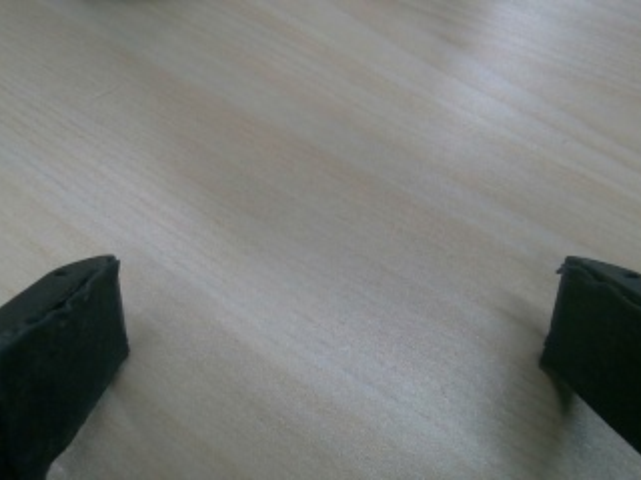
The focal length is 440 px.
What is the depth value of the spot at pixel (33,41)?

~13.7 cm

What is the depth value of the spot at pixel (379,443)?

~9.1 cm

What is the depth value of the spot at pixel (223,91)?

~13.1 cm

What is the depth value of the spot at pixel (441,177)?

~12.2 cm

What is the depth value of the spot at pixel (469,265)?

~11.0 cm

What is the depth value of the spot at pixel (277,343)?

~9.8 cm

